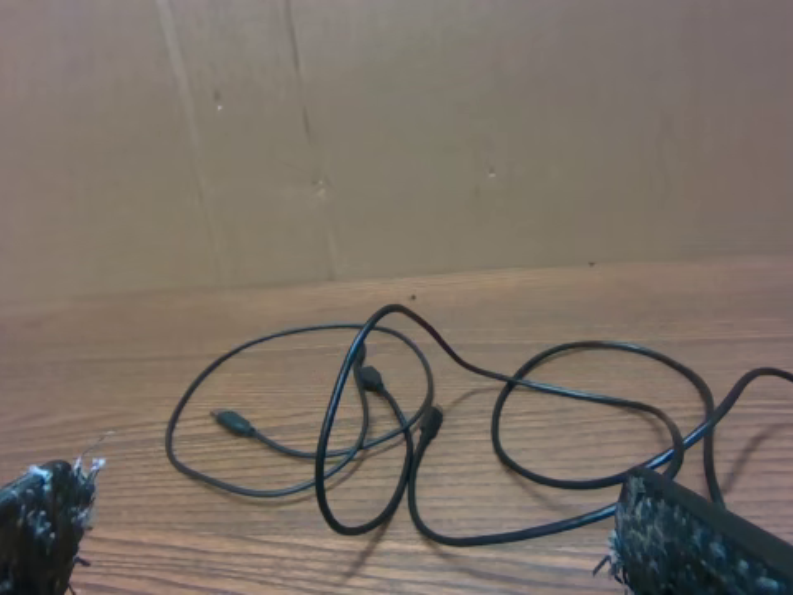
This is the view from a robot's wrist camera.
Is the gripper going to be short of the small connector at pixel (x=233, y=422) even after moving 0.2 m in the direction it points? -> yes
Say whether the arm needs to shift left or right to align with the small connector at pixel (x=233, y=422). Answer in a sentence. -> From the hand's current position, the small connector at pixel (x=233, y=422) is to the left.
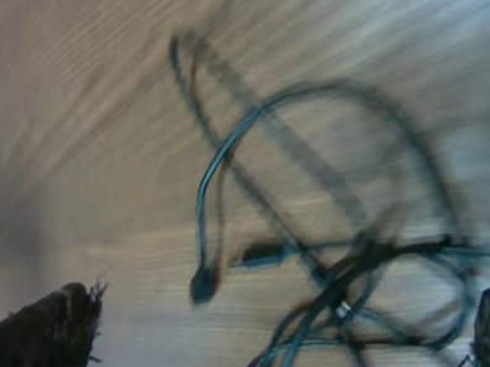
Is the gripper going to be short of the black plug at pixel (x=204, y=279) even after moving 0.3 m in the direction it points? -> no
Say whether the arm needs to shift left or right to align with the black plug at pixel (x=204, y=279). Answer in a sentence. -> From the hand's current position, the black plug at pixel (x=204, y=279) is to the left.
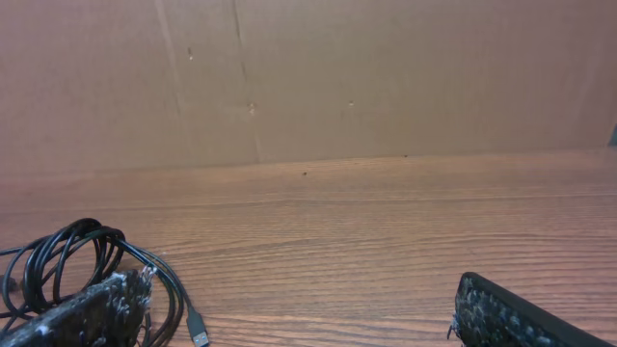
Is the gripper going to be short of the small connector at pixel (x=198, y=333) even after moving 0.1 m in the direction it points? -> yes
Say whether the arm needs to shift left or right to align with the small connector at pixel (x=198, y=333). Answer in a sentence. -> From the hand's current position, the small connector at pixel (x=198, y=333) is to the left.
